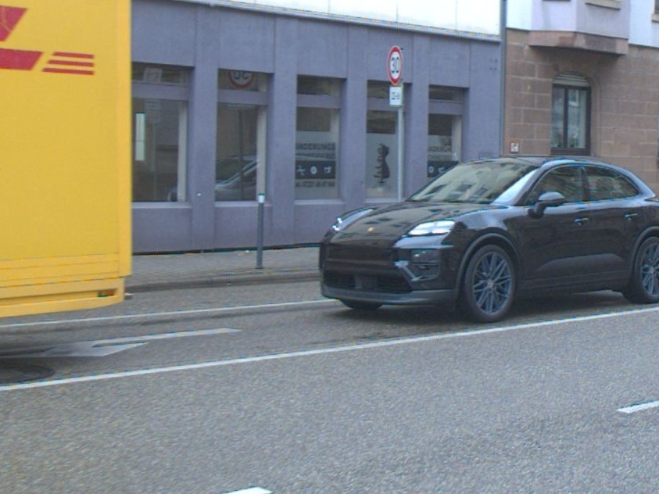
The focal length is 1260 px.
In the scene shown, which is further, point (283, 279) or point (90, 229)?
point (283, 279)

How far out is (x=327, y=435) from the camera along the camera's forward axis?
7261 mm

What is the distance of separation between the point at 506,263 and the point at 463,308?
0.67 meters

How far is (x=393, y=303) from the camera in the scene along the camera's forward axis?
12233mm

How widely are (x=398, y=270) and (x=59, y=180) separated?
3914mm

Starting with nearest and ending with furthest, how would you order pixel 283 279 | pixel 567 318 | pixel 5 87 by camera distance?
pixel 5 87, pixel 567 318, pixel 283 279

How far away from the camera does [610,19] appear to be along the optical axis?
2583 cm

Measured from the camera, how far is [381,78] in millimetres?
22500

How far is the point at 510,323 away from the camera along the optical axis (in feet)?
40.5

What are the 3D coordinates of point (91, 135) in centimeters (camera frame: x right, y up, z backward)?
(-170, 77, -938)

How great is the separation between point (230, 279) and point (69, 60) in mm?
8534

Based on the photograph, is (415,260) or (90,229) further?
(415,260)

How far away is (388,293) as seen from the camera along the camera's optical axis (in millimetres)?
12333

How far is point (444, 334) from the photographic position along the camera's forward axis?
38.1ft

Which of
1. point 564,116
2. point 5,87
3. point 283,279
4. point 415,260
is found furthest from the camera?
point 564,116

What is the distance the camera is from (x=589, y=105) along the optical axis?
27.1 m

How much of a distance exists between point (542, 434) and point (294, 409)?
165 centimetres

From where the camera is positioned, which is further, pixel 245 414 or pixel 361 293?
pixel 361 293

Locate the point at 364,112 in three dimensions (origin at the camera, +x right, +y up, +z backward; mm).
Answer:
(609, 2238, -22062)

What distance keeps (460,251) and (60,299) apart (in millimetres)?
4219

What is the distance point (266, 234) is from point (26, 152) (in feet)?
30.9

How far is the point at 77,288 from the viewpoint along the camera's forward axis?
937cm

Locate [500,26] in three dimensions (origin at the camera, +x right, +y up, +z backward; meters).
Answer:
(3.32, 4.12, -24.37)
